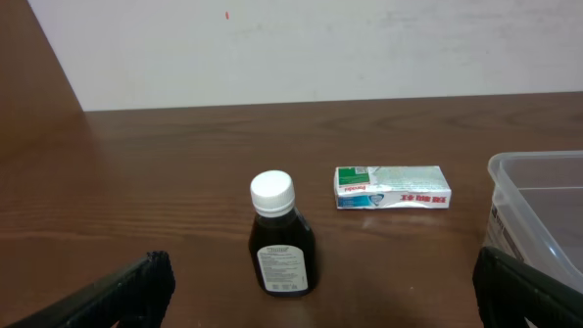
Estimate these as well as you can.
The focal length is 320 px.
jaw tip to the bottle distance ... 14.3cm
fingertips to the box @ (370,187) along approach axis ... 21.5cm
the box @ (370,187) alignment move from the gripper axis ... Right by 5.8cm, down by 10.9cm
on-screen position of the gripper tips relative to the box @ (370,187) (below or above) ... Below
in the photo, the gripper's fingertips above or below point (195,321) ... Above
